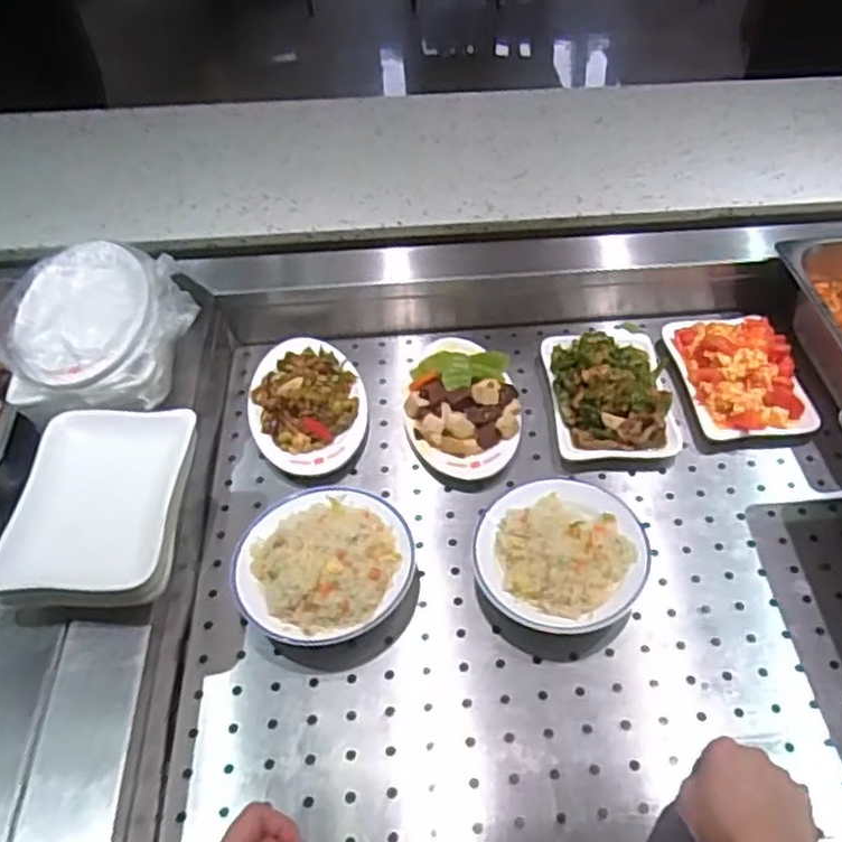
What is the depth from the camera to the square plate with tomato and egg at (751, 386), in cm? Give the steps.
Edges: (662, 327), (819, 427)
True size across the view ≈ 19.4 cm
Apparent size = √((819 - 662)² + (427 - 327)²) = 186 px
Focal length ≈ 800 px
Distance = focal length × true size / apparent size = 800 × 19.4 / 186 = 83.4 cm
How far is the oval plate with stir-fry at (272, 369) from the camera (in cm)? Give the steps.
Edges: (308, 337), (308, 479)
True size across the view ≈ 14.4 cm
Apparent size = 479 - 337 = 142 px
Distance = focal length × true size / apparent size = 800 × 14.4 / 142 = 81.1 cm
